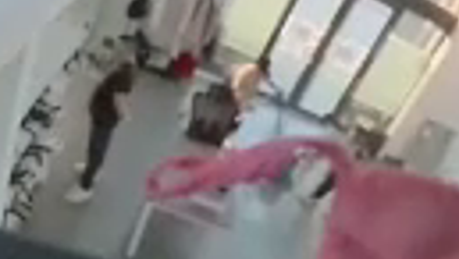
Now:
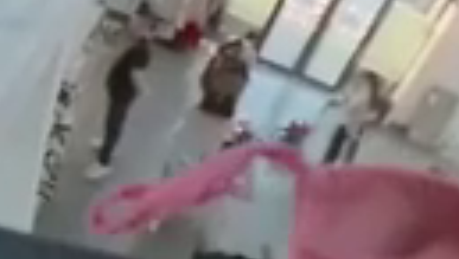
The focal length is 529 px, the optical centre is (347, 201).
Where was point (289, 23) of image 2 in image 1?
[284, 54]
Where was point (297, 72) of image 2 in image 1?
[291, 104]
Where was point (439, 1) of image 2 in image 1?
[434, 36]
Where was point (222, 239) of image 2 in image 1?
out of view
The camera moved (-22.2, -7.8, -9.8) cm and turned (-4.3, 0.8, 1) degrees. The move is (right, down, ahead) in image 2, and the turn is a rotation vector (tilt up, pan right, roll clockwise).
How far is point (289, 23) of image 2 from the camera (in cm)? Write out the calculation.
In image 1: (284, 54)
Lens distortion: too large to triangulate
Estimated depth ≈ 748.9 cm
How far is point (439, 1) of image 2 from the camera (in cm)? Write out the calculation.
In image 1: (434, 36)
Lens distortion: too large to triangulate
Estimated depth ≈ 774.3 cm
